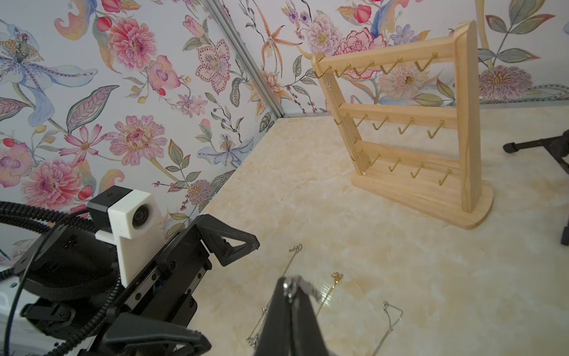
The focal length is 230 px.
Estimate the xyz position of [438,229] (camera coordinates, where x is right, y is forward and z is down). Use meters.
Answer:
(0.256, 0.389, 0.078)

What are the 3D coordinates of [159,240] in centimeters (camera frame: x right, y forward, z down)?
(-12.1, 23.4, 5.5)

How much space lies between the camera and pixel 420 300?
0.345m

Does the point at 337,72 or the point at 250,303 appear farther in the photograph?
the point at 250,303

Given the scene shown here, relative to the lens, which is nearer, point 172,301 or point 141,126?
point 172,301

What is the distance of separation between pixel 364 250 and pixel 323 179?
22.0 centimetres

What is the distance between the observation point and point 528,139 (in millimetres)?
398

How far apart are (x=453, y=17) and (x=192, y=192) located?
0.852 metres

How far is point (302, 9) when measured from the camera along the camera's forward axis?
0.606m

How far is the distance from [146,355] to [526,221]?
0.480 m

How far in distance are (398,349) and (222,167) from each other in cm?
74.8

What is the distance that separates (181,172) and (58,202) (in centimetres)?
30.7

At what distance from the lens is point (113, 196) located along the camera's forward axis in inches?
7.87

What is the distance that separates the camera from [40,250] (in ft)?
0.684

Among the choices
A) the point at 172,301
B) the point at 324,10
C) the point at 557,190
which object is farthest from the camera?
the point at 324,10

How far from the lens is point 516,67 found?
0.429m

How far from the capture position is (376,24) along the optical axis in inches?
20.57

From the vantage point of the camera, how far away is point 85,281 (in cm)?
23.0

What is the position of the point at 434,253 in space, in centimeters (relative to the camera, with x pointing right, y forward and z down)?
(23.7, 37.1, 11.0)

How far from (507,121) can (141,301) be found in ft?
2.097

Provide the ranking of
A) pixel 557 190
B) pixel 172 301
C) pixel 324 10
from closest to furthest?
pixel 172 301, pixel 557 190, pixel 324 10

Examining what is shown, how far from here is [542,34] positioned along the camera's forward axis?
37.5 centimetres
